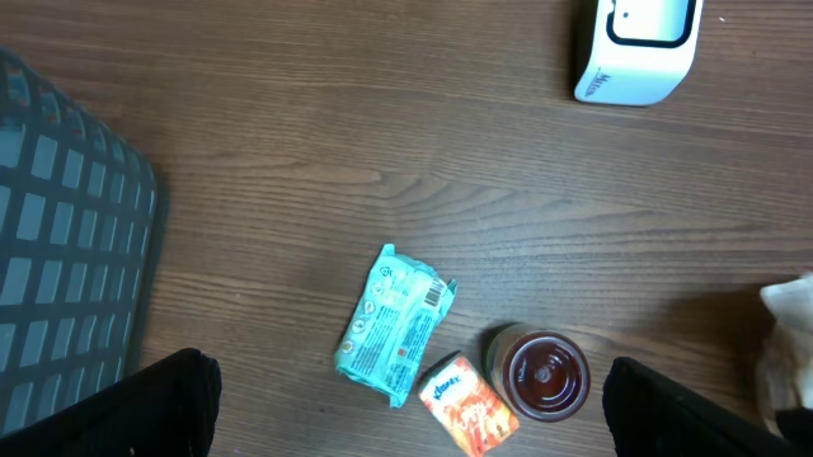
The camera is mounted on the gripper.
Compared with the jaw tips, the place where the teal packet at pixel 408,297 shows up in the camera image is higher.
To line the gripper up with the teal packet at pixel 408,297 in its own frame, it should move 0.1 centimeters right and 14.3 centimeters down.
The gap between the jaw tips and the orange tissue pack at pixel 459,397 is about 27.7 centimeters.
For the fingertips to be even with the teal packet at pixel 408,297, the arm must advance 23.1 centimeters.
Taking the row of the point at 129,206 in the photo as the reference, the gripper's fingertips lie below it.
